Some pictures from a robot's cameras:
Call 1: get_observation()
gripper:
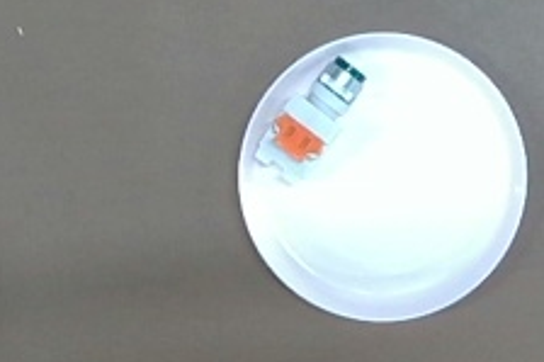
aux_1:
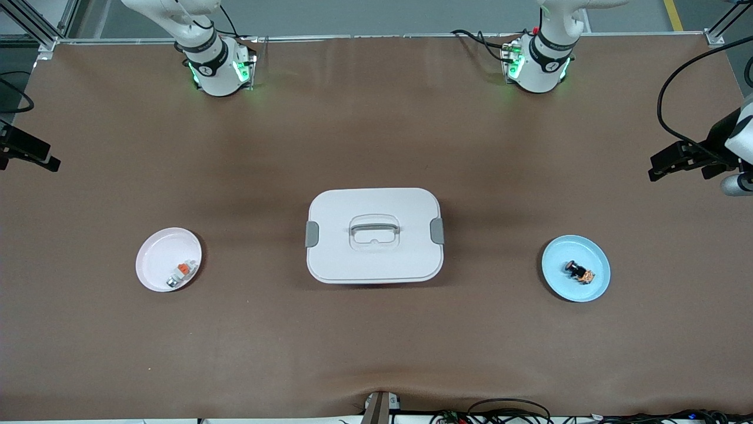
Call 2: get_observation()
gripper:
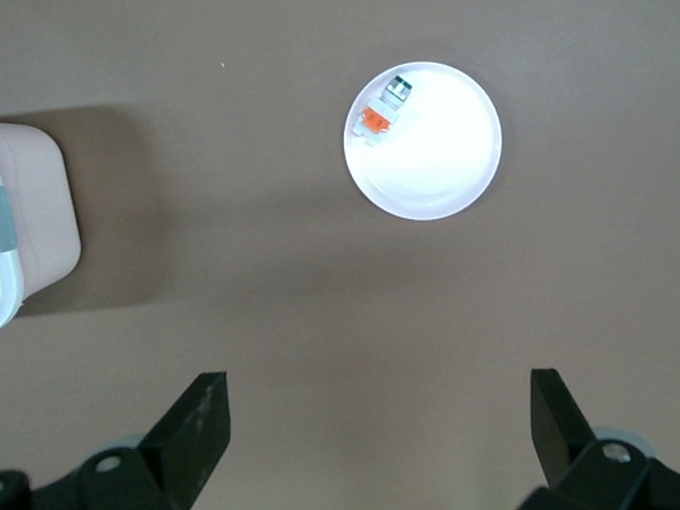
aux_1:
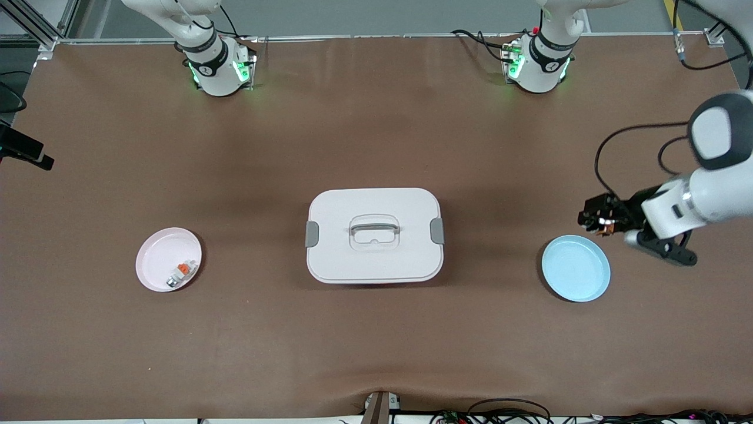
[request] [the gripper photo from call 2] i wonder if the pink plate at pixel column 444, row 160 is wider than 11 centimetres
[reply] yes
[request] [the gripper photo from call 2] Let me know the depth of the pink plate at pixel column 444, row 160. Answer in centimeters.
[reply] About 61.6 centimetres from the camera.
